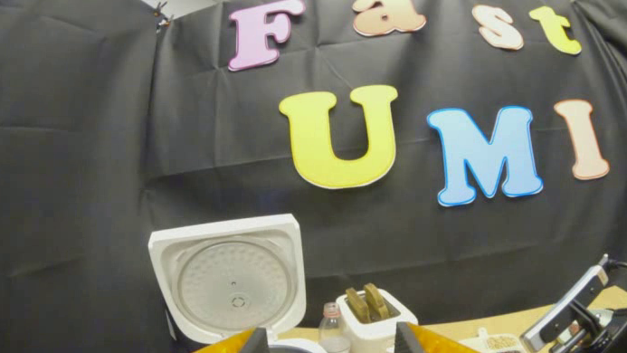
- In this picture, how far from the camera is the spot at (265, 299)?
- I'd estimate 19.4 in.
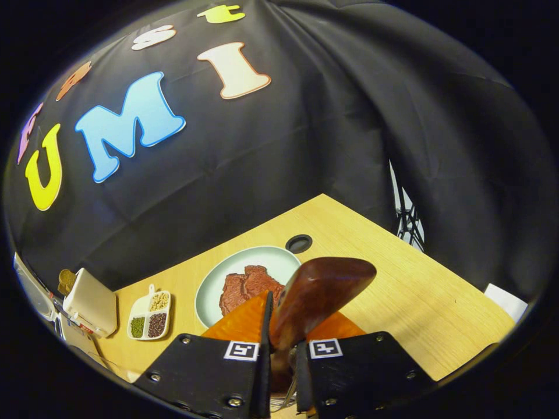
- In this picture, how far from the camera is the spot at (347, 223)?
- I'd estimate 13.8 in.
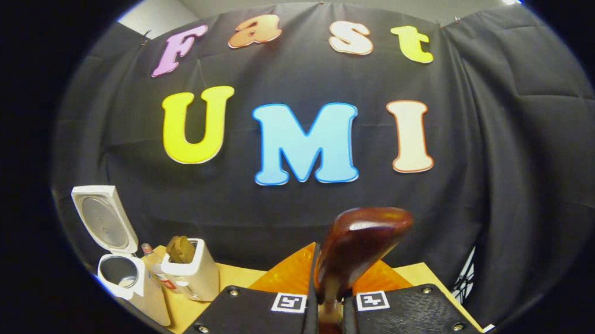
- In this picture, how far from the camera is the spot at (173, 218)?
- I'd estimate 25.4 in.
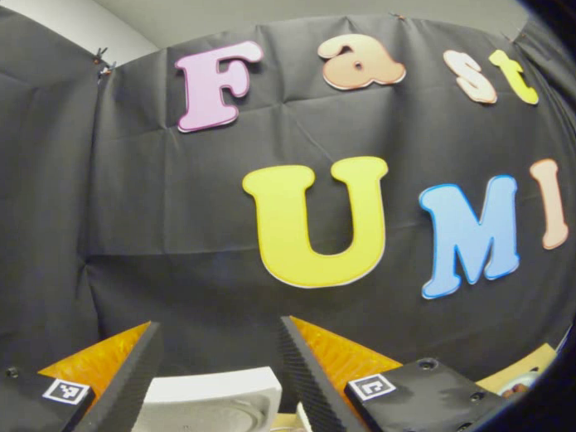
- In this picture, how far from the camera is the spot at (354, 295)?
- I'd estimate 25.0 in.
